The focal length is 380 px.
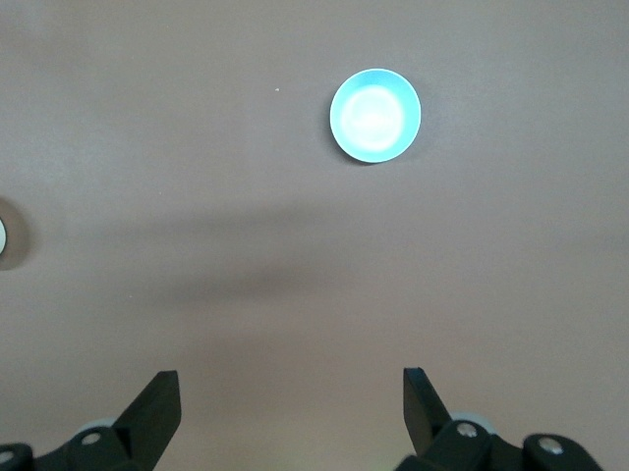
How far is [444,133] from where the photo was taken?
54.2 centimetres

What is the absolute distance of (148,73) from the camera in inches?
21.33

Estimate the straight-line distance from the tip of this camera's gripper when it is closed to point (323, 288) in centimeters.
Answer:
42.5

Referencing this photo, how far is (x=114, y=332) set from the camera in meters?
0.614

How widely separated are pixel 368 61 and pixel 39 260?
0.588 m

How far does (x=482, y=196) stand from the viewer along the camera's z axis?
55.5 cm

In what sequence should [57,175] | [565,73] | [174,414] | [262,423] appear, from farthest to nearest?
[262,423] > [57,175] > [565,73] > [174,414]

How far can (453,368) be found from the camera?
0.603 metres

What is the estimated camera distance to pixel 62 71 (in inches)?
21.48

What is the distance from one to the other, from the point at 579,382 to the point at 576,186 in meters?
0.312

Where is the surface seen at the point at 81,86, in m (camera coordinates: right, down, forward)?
(-0.344, -0.219, 0.549)

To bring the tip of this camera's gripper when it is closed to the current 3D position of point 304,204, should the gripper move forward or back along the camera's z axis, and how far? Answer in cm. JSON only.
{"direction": "forward", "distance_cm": 40.3}

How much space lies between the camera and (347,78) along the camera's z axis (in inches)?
21.02

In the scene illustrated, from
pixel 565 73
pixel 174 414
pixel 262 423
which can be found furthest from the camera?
pixel 262 423

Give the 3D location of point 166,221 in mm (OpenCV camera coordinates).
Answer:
(-230, -24, 579)

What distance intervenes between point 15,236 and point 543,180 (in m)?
0.807

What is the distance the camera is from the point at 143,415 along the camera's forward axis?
119 mm

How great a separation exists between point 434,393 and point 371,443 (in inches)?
22.98

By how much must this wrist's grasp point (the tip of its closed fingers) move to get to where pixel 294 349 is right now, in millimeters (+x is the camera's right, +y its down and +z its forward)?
(-25, 120, 441)

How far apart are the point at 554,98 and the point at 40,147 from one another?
29.57 inches

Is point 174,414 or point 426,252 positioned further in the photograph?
point 426,252

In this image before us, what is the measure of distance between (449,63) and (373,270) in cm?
31.4

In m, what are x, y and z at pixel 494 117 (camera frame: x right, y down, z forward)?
(0.252, -0.170, 0.535)

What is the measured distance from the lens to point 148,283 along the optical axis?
59.7cm

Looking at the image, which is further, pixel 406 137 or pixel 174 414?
pixel 406 137

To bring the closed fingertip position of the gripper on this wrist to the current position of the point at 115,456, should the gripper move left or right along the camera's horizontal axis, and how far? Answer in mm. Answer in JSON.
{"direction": "left", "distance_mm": 40}

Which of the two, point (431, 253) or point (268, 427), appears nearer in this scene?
point (431, 253)
